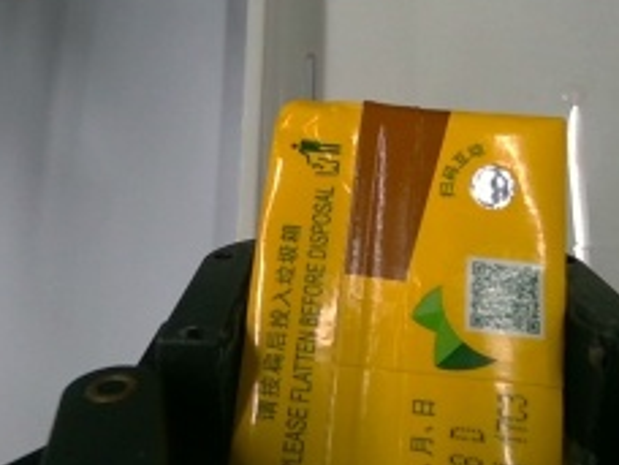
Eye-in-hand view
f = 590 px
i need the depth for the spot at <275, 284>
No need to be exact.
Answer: About 7 cm
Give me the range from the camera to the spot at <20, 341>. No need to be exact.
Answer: About 19 cm
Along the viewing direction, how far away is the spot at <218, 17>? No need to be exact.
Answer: About 22 cm
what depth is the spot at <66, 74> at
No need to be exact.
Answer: About 22 cm
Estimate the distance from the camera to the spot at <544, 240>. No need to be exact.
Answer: About 7 cm
